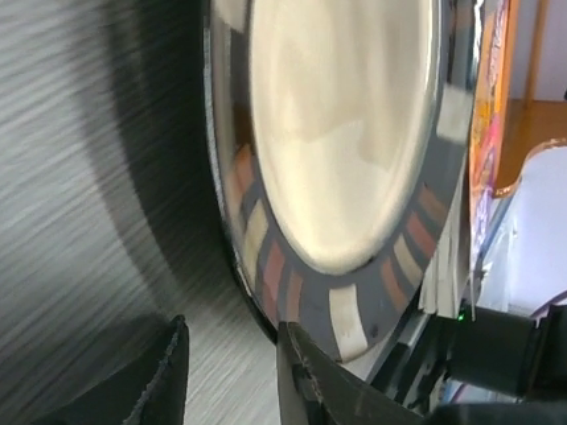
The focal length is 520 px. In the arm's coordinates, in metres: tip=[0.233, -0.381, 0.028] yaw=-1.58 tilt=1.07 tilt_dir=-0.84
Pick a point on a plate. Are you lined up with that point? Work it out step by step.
Plate: at (341, 52)
Going straight down, the gripper lands at: (188, 317)
Offset right in the image ≈ 0.070 m
Offset up in the image ≈ 0.084 m
Image right, in the arm's axes = (cos(yaw), sin(yaw)) = (cos(-1.58), sin(-1.58)) = (-0.009, -1.000)
Image up, in the arm's axes = (-sin(yaw), cos(yaw)) = (1.000, -0.009)
Move = offset right * image right + offset up * image up = 0.070 * (-0.009, -1.000) + 0.084 * (1.000, -0.009) = (0.083, -0.071) m
New position = tip + move = (0.233, -0.381) + (0.083, -0.071) = (0.316, -0.452) m
Distance to move = sqrt(0.083^2 + (-0.071)^2) = 0.109 m
Lined up (within 0.02 m)? 0.109 >= 0.02, so no
